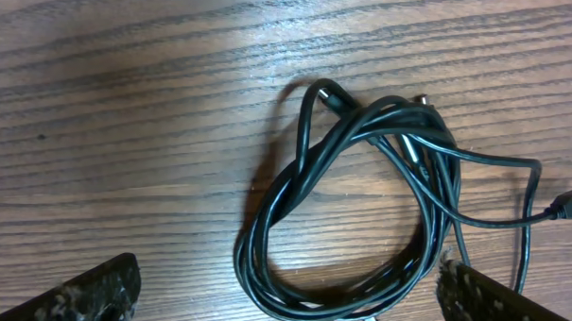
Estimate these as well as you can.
- distance from camera to the surface at <332, 45> (cm): 15.0
- nearest to cam (the surface at <494, 92>|the surface at <141, 38>): surface at <141, 38>
- the surface at <361, 115> camera distance (cm): 12.8
- the surface at <55, 55> distance from lens (cm): 13.0
- the surface at <486, 298> depth from viewpoint (cm): 7.2
